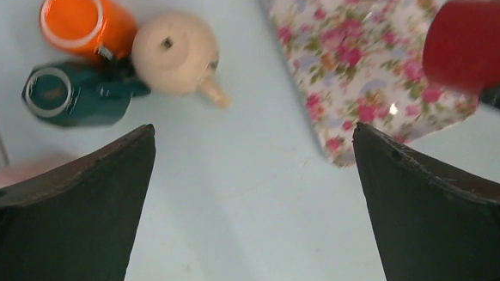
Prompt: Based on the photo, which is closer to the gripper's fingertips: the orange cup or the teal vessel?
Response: The teal vessel.

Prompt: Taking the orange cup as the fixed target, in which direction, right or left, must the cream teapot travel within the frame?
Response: Left.

